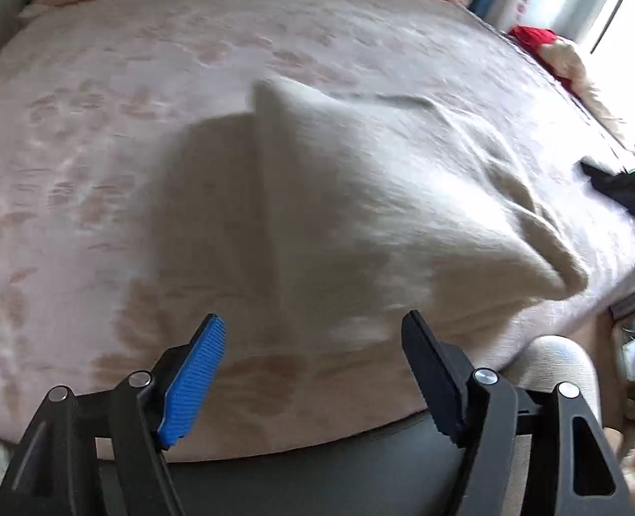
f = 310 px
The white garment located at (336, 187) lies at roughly 197 millimeters from the camera.
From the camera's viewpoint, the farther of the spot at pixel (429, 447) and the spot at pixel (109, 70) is the spot at pixel (109, 70).
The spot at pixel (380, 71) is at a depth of 399 millimeters.
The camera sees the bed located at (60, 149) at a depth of 226 millimeters.
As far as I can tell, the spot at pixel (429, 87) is 411 millimeters from the camera.
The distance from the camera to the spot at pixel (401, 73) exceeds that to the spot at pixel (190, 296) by 212 millimeters.
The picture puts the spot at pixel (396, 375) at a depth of 217 millimeters.
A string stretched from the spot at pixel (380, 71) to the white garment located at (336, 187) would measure 320 millimeters.
